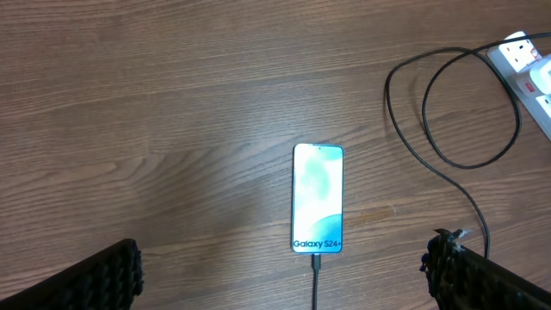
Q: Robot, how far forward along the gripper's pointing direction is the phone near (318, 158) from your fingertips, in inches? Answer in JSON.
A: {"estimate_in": 11.8}
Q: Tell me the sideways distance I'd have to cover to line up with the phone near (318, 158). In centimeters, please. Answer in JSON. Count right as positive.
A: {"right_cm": 6.3}
